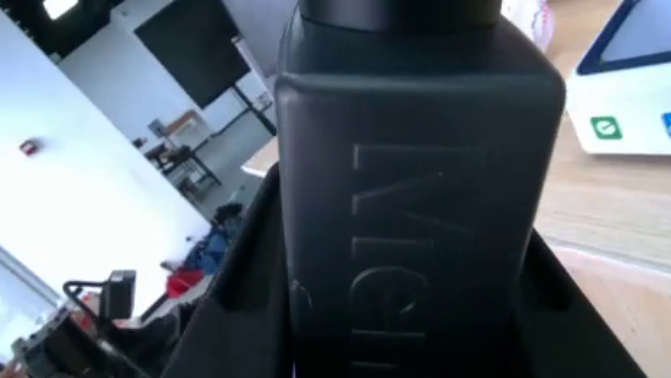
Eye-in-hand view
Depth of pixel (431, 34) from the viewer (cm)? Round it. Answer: 6cm
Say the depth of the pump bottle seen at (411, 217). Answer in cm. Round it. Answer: 6cm
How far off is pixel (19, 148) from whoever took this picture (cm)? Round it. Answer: 310cm
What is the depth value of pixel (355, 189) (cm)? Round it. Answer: 6cm
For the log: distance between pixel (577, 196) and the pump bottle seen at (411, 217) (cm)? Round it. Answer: 30cm
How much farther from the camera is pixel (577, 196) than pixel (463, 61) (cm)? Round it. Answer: 26cm
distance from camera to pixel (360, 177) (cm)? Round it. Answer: 6cm
